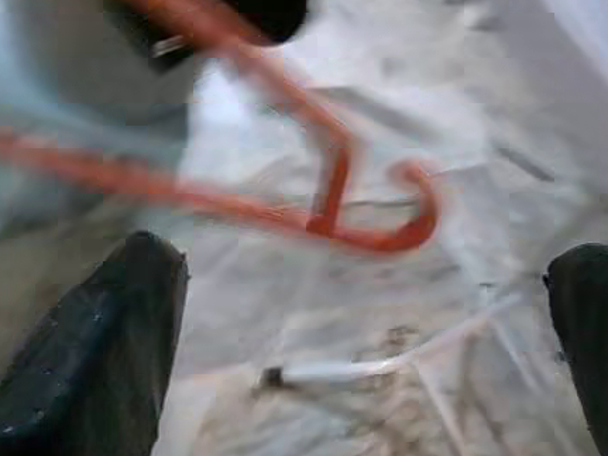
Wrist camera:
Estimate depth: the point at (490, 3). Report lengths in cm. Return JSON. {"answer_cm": 38.3}
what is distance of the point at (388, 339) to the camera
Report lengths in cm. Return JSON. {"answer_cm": 104.6}
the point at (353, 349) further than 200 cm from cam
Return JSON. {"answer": false}
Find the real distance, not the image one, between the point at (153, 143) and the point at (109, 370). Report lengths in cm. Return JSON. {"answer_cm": 75.2}
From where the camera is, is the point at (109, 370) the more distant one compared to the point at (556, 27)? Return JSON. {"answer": false}
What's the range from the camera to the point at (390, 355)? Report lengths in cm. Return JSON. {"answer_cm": 102.7}
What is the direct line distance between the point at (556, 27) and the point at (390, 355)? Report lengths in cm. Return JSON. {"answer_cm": 76.5}
